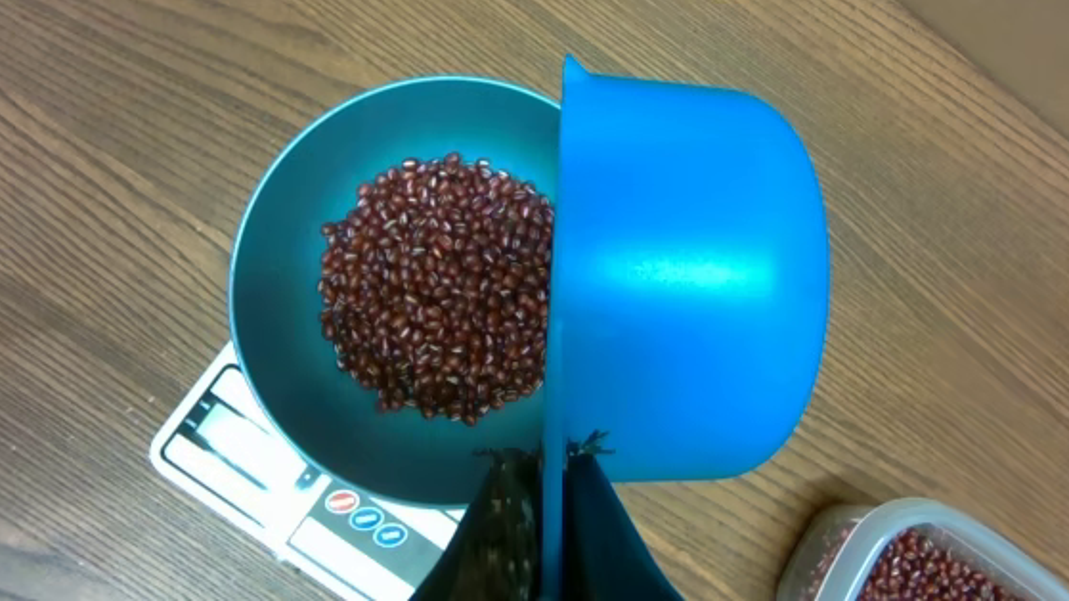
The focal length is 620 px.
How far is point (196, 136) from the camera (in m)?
0.322
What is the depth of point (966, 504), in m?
0.378
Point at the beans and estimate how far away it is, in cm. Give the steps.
Location: (433, 303)
Edges: (426, 417), (441, 159)
Apparent size = sqrt((441 - 426)^2 + (417 - 159)^2) = 258 px
Physical size: about 11.9 cm
Distance = focal length * physical size / apparent size = 620 * 11.9 / 258 = 28.6 cm
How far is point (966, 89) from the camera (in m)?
0.411
